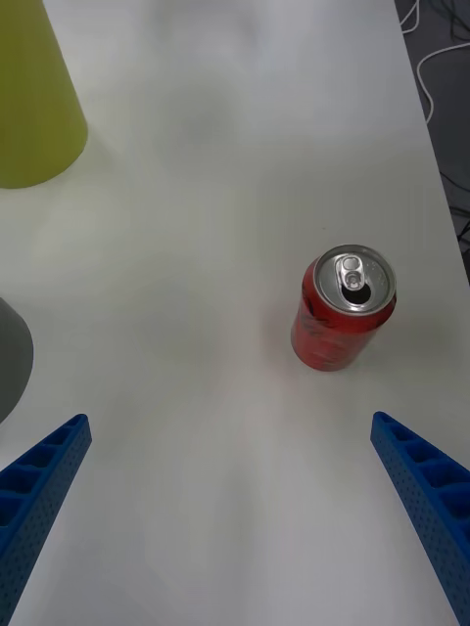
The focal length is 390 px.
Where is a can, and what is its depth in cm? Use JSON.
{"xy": [342, 300], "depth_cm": 25.4}
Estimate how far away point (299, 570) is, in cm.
29.5
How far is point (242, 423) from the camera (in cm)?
34.2
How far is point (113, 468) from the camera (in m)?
0.333
